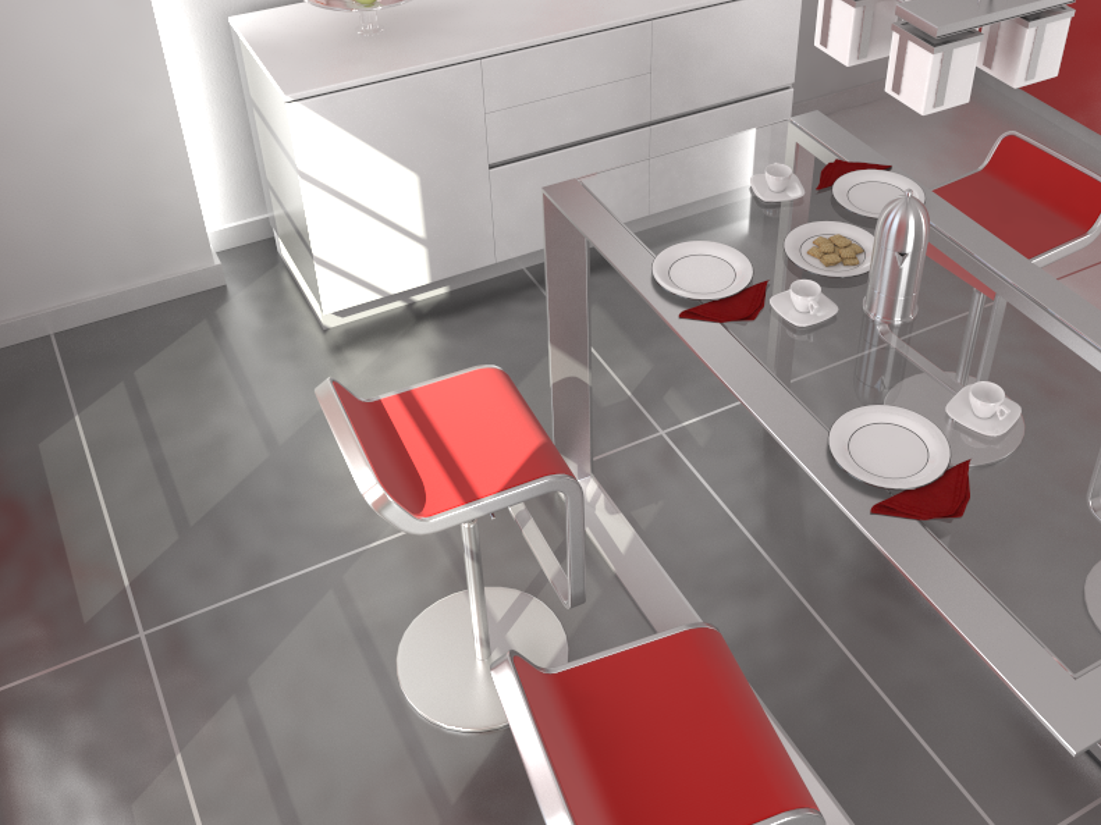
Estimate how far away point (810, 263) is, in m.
2.679
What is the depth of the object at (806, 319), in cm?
252.3
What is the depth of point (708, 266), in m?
2.610
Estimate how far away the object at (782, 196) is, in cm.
289.3
